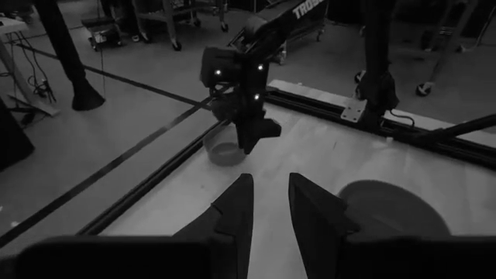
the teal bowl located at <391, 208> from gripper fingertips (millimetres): 362
